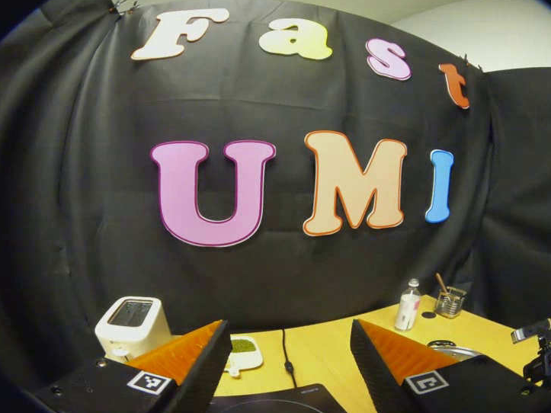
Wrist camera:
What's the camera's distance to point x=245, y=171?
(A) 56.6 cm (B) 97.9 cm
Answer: A
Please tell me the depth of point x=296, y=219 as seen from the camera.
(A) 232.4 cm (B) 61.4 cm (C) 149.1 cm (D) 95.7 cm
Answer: B
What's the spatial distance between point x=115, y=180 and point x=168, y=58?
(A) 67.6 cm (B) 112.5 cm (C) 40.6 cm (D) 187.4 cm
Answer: C
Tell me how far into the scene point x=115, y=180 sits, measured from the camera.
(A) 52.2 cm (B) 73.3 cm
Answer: A
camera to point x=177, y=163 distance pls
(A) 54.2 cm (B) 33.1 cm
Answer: A
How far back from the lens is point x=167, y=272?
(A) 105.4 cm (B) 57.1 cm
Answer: B
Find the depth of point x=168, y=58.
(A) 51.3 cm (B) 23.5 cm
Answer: A
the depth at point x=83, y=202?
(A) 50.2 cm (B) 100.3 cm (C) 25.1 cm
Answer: A
